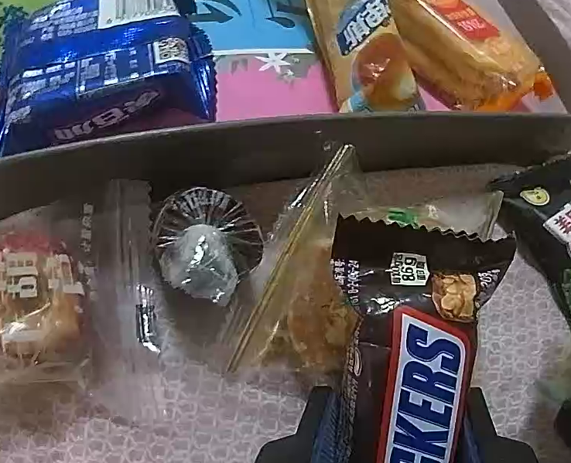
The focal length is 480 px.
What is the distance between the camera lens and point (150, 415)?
0.110 m

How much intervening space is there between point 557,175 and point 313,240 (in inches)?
4.34

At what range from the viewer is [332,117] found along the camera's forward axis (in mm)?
122

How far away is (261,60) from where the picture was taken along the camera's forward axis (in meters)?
0.167

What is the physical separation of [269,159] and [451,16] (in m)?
0.101

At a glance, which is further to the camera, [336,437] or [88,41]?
[88,41]

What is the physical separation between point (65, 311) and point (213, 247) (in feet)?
0.120

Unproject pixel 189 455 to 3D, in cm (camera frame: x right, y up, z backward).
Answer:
(-2.6, -5.3, -10.7)

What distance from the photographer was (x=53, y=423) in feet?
0.339

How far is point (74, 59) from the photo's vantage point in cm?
12.2

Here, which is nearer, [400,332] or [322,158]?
[400,332]

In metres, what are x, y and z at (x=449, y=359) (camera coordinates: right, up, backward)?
(0.033, -0.026, -0.091)

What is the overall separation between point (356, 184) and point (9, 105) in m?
0.101

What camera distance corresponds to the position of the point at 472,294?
92 mm

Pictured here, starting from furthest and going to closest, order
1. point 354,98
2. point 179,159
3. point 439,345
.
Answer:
point 354,98, point 179,159, point 439,345

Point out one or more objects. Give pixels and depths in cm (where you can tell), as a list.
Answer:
- clear-wrapped pastry (17, 307)
- yellow stick pack (353, 13): 14.6 cm
- blue cookie pack (102, 75): 12.0 cm
- dark tray (334, 144): 13.2 cm
- foil-wrapped sweet (206, 249): 10.6 cm
- orange cracker pack (466, 44): 16.2 cm

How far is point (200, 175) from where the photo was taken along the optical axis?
0.418 feet

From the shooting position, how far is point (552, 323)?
0.143 m
